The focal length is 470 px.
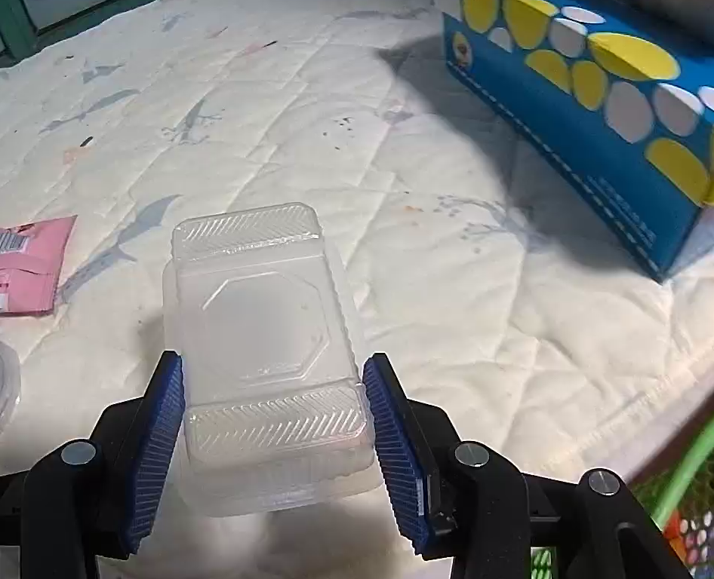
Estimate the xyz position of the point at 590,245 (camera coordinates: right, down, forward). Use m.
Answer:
(0.115, -0.019, 0.207)

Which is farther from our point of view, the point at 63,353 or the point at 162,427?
the point at 63,353

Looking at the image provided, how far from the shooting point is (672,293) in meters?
0.185

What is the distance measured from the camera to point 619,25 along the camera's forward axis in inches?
6.68

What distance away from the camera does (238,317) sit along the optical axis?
119 millimetres

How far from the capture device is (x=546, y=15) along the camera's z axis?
0.591 feet

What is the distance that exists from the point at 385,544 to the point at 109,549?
0.108 metres

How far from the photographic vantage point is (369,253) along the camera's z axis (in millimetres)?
219

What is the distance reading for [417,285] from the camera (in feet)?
0.675

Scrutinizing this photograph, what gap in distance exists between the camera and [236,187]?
0.257 metres

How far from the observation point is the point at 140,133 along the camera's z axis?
0.305 m

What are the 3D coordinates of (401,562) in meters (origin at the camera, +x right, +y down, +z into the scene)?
(0.019, 0.094, 0.141)

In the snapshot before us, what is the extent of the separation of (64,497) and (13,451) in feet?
0.522

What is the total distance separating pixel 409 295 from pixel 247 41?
31.5cm

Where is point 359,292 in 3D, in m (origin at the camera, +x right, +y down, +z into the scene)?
(0.001, 0.001, 0.207)

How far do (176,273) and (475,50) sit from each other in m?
0.239

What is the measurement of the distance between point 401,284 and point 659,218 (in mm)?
123

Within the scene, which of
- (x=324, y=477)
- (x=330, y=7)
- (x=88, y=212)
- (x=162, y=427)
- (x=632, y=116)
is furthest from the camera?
(x=330, y=7)

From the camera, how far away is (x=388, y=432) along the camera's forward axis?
97mm

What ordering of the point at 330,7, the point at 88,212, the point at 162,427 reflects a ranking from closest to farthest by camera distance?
the point at 162,427
the point at 88,212
the point at 330,7

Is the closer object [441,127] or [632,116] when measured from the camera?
[632,116]

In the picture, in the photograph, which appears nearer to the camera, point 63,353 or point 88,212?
point 63,353

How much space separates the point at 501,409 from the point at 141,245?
0.653ft
